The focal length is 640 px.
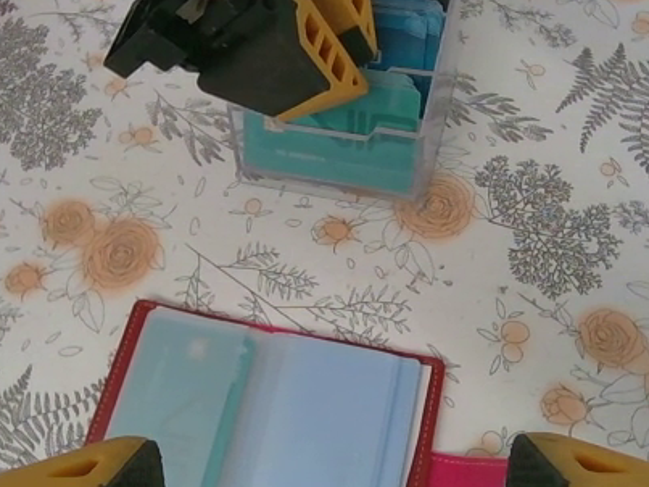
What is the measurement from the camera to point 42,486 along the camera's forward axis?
75 mm

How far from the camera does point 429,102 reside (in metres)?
0.307

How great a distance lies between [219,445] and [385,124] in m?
0.171

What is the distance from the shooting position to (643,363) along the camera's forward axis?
0.928ft

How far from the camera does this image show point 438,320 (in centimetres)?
30.7

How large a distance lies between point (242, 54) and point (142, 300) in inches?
5.88

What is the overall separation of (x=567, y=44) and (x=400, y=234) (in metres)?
0.154

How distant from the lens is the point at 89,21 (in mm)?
435

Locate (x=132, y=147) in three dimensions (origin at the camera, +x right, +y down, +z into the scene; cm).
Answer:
(-11.5, -5.8, 38.2)

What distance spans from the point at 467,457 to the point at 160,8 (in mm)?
219

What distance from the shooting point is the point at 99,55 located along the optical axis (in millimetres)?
419

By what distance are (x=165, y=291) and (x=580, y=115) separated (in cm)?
24.3

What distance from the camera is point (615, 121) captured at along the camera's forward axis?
33.7cm

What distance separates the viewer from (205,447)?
29.1 centimetres

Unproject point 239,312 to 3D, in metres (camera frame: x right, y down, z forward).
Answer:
(-0.044, 0.035, 0.326)

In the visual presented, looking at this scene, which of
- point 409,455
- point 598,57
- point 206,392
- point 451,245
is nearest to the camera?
point 409,455

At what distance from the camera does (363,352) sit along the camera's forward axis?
296 mm

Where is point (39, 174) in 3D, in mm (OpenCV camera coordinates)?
(-173, -42, 384)

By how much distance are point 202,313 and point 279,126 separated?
4.10 inches

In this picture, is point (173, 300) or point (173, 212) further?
point (173, 212)

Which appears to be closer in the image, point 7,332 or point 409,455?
point 409,455

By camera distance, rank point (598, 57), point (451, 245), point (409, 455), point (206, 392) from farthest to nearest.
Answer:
1. point (598, 57)
2. point (451, 245)
3. point (206, 392)
4. point (409, 455)

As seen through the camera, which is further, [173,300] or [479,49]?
[479,49]
